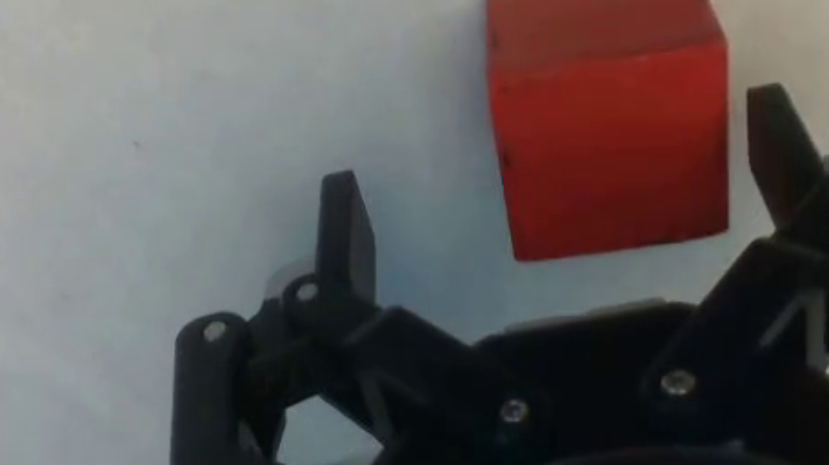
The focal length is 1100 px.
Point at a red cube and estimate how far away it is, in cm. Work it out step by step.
Location: (608, 60)
Endpoints: (493, 126), (726, 92)
Apparent size = sqrt((726 - 493)**2 + (126 - 92)**2) = 235 px
True size ~ 4.9 cm
Distance from the camera = focal length * true size / apparent size = 1100 * 4.9 / 235 = 22.9 cm
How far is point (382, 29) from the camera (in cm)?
27.7
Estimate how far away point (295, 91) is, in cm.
28.8
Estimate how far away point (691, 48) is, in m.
0.227
